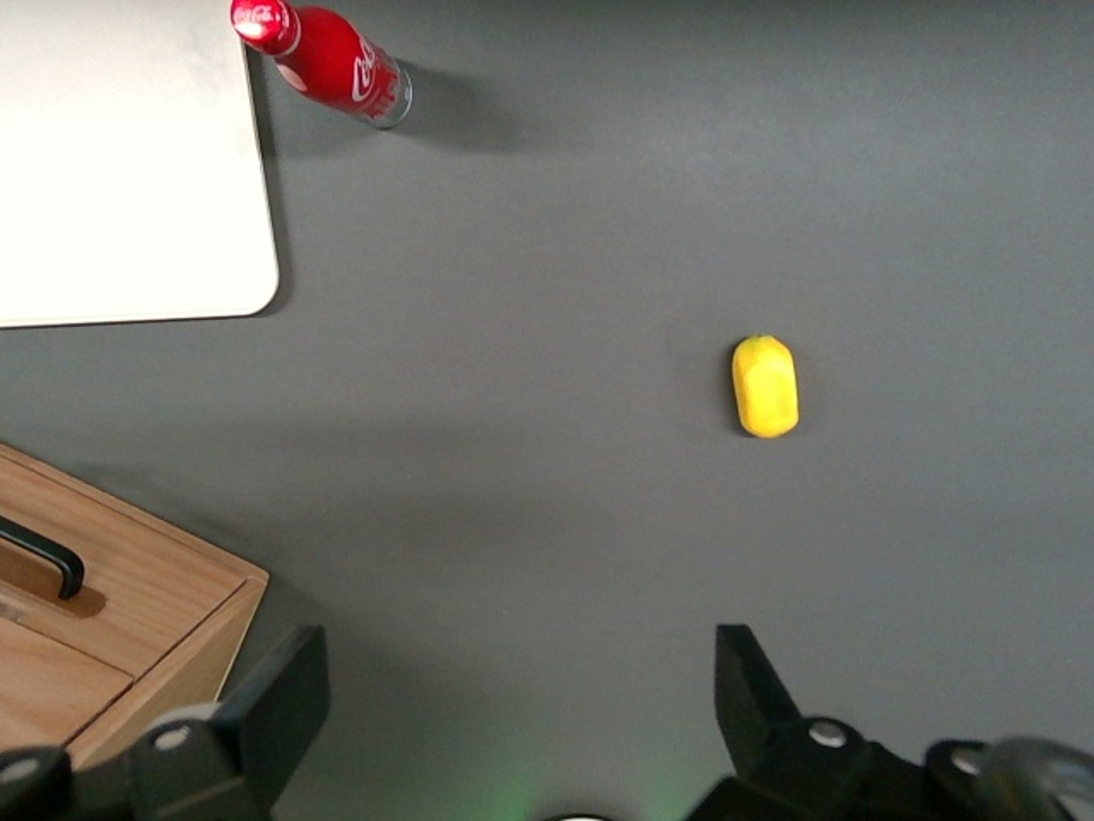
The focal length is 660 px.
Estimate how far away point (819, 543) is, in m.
0.575
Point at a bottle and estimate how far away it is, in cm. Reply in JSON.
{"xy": [332, 64], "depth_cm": 37.7}
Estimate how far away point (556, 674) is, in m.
0.622
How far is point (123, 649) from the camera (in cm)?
46.0
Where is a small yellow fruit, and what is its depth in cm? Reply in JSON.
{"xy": [764, 383], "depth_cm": 49.7}
